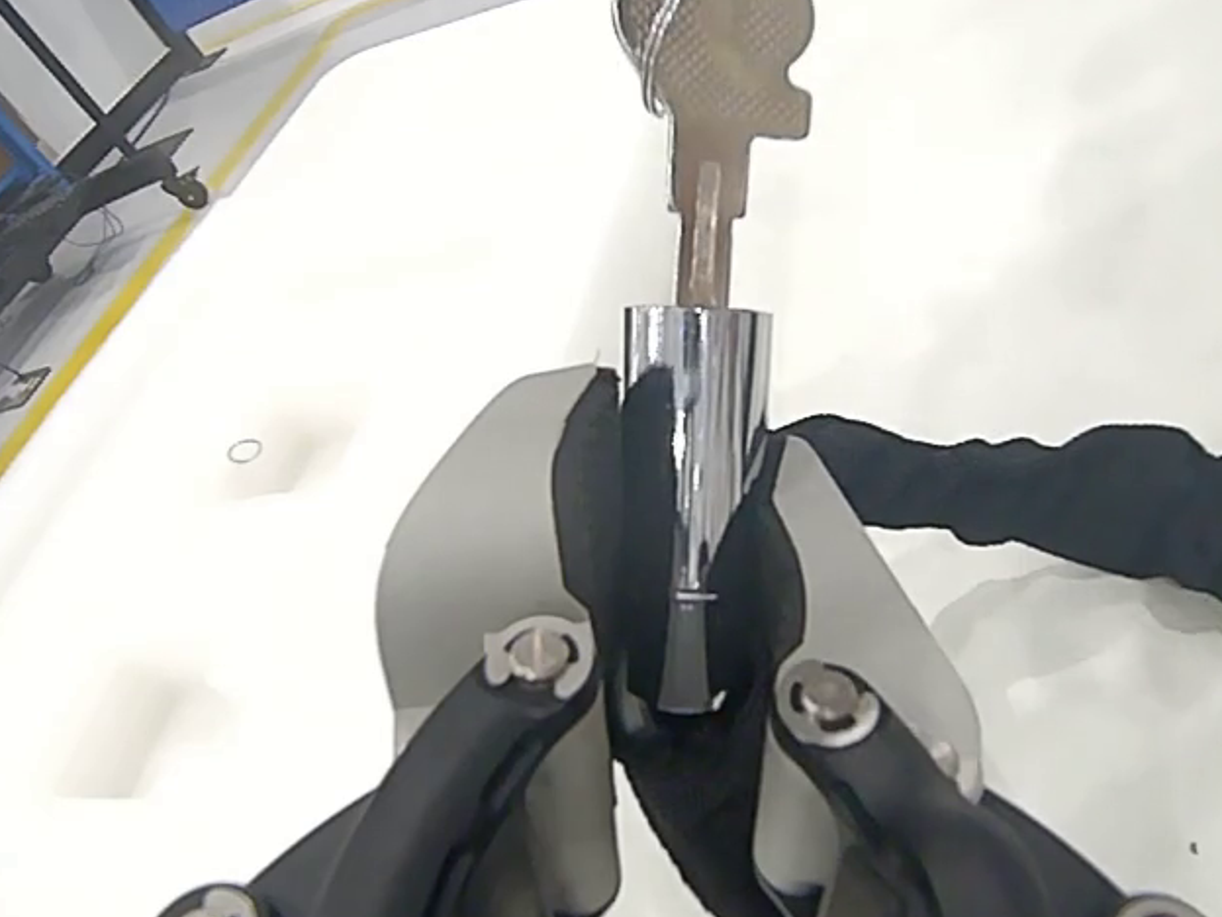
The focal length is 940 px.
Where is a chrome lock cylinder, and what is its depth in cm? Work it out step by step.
Location: (704, 547)
Opposite edges: (696, 306), (696, 710)
Size in pixels = 710 - 306 = 404 px
Actual size: about 4.7 cm
Distance from the camera = focal length * actual size / size in pixels = 940 * 4.7 / 404 = 10.9 cm
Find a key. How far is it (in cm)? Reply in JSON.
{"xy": [721, 53], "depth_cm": 10.9}
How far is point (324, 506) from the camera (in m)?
0.257
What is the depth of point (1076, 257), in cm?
27.3
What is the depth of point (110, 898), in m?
0.191
